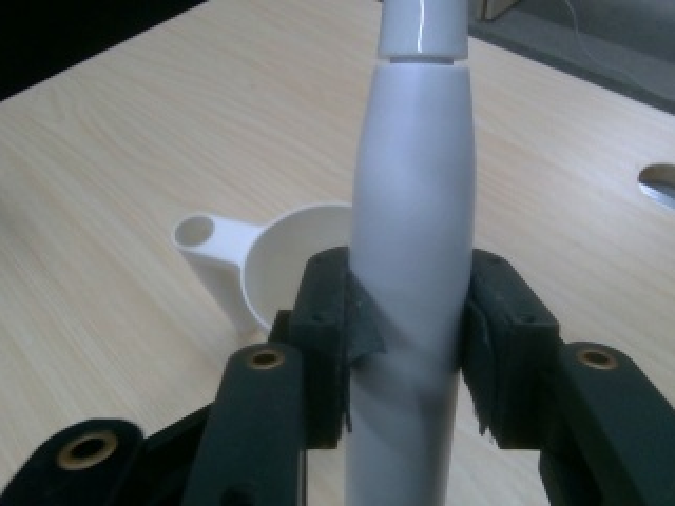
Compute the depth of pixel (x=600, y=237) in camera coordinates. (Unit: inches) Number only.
12.3
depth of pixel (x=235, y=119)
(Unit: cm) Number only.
42.6
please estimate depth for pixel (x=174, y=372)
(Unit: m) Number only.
0.288
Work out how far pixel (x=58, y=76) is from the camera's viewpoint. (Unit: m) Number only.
0.493
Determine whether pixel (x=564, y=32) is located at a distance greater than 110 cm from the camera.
yes
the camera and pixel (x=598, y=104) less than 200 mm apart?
no
